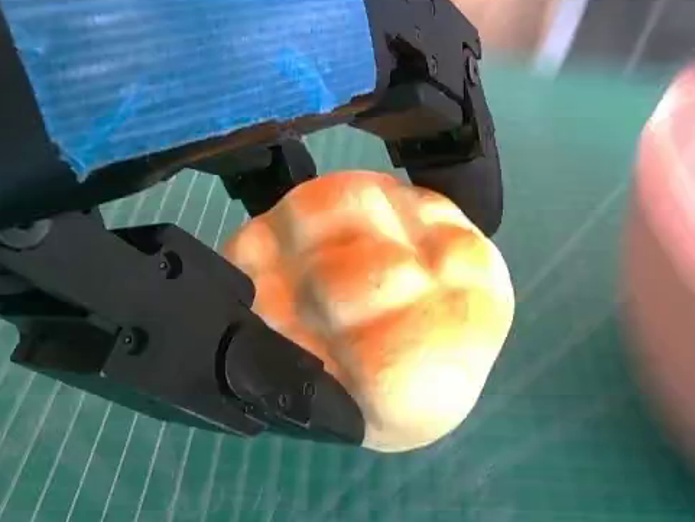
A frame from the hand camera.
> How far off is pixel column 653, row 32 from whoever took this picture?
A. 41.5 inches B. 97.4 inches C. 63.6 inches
A
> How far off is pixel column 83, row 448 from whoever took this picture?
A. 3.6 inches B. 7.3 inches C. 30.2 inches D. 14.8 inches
B
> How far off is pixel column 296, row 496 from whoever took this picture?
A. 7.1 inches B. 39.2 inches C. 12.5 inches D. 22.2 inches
A
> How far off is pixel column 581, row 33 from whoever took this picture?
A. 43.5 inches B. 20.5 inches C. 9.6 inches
A
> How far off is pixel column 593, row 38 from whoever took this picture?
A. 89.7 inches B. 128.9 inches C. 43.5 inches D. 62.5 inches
C
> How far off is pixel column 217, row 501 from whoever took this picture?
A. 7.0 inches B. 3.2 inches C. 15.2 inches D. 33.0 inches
A
